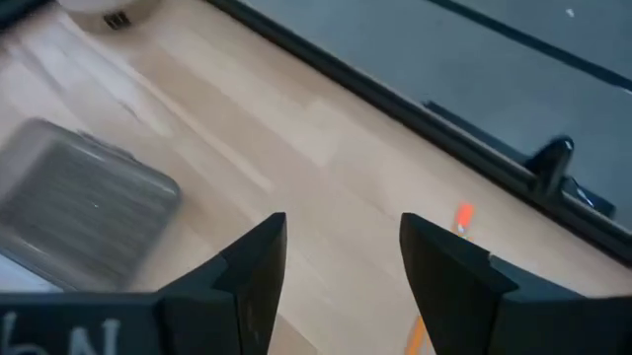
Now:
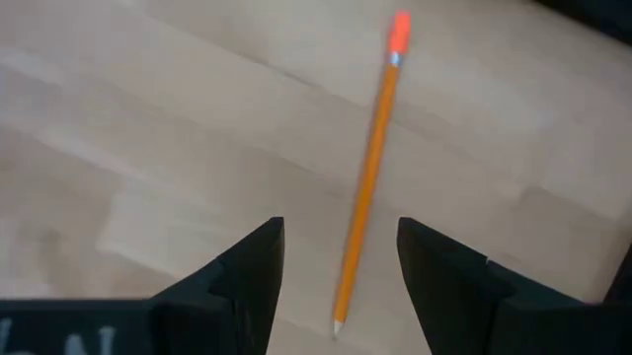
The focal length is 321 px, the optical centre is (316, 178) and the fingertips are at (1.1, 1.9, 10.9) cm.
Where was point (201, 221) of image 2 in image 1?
[323, 292]
